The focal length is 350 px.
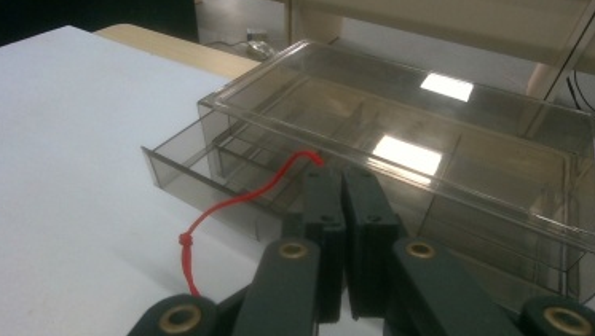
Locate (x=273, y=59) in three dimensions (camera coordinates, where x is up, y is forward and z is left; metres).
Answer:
(0.084, 0.270, 0.018)

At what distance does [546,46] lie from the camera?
1244 millimetres

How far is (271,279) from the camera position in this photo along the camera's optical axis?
2.41 inches

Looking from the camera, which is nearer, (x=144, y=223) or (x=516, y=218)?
(x=516, y=218)

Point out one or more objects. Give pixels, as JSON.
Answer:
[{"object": "thin red cord", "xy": [241, 201]}]

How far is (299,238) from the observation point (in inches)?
2.90

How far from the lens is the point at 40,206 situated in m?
0.294

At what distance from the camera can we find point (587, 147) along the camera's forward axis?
0.717 ft

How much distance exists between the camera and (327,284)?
0.078 m

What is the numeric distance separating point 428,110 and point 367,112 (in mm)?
45

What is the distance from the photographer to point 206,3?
2.534 meters

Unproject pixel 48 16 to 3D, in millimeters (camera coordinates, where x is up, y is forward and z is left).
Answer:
(393, 907, 644)

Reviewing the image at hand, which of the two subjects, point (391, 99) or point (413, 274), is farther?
point (391, 99)

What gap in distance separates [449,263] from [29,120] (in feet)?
1.493

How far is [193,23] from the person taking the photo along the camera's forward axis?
1323 millimetres

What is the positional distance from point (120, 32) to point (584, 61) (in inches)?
59.01

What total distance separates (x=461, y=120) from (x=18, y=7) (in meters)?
1.052

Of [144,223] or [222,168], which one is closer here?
[222,168]
